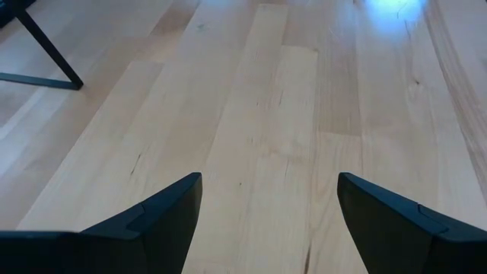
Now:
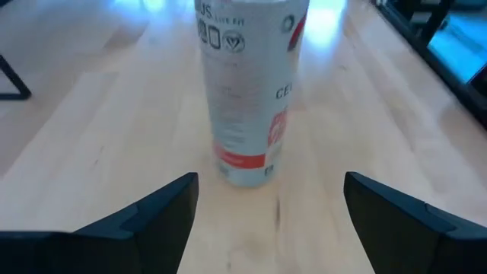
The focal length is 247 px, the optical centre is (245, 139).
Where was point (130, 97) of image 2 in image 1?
[173, 96]
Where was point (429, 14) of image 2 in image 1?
out of view
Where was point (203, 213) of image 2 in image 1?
[231, 247]
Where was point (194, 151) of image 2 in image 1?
[230, 171]
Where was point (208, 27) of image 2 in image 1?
moved
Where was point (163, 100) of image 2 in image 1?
[205, 103]
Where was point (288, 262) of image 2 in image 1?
out of view
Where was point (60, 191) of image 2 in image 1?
[102, 196]
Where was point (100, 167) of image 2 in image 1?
[138, 176]
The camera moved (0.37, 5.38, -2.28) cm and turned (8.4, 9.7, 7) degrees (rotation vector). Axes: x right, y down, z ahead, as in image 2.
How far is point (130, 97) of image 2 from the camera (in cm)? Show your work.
In image 1: (173, 96)
Lens distortion: small
With the camera's turn undone = (173, 96) rotated by (-8.4, -9.7, -7) degrees = (123, 143)
Shift in y = 143 - 97 = 46 px
Pixels from centre = 143 - 139 = 4 px
Depth = (focal length * move down - pixels from centre * move ahead) / shift = (247 * 5.38 - 4 * (-2.28)) / 46 = (1328.86 - (-9.12)) / 46 = 1337.98 / 46 = 29.1 cm
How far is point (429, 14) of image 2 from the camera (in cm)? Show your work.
In image 1: out of view, so can't triangulate
Depth ~ 60.0 cm
